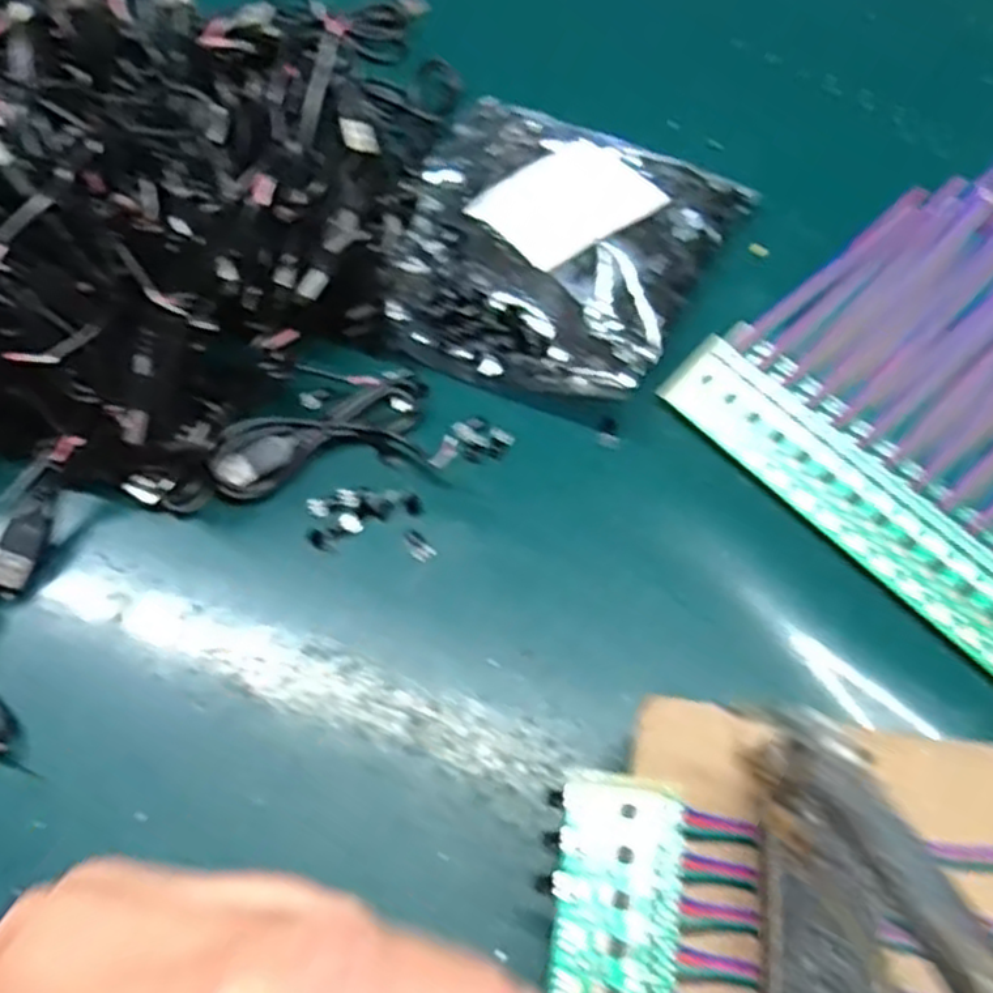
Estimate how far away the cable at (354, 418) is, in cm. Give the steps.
Endpoints: (210, 454), (419, 419)
True size ~ 8.4 cm
Size in pixels = sqrt((419 - 210)**2 + (454 - 419)**2) = 212 px
Focal length ~ 930 px
Depth = focal length * true size / size in pixels = 930 * 8.4 / 212 = 36.8 cm
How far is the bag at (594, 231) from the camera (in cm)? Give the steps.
Endpoints: (423, 163), (709, 264)
True size ~ 12.7 cm
Size in pixels = sqrt((709 - 423)**2 + (264 - 163)**2) = 303 px
Depth = focal length * true size / size in pixels = 930 * 12.7 / 303 = 39.0 cm
